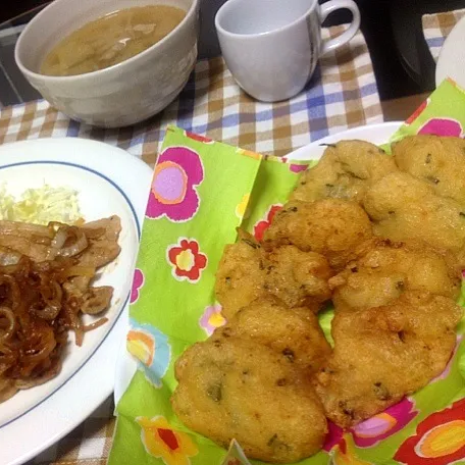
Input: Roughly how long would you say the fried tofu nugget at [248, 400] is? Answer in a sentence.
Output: It measures roughly 79 millimetres.
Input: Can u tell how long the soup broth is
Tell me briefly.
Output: 111 millimetres, roughly.
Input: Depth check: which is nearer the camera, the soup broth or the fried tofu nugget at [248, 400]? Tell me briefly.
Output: Going with the fried tofu nugget.
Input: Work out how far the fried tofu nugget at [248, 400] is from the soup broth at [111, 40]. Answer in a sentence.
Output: My estimate is 316 millimetres.
